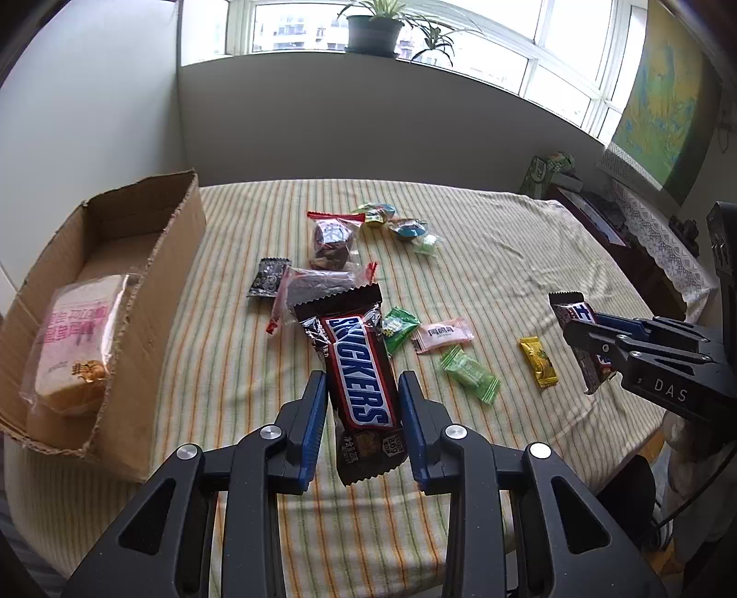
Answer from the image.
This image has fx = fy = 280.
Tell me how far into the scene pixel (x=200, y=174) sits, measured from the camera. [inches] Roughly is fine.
Looks like 25 in.
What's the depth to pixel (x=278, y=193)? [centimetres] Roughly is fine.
31 cm, roughly.
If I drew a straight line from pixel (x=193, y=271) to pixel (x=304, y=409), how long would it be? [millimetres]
Around 195 mm.
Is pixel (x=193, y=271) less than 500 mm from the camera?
Yes.
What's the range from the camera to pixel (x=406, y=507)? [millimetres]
126 mm or so.
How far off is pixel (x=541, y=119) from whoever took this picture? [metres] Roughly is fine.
Its depth is about 0.65 m.
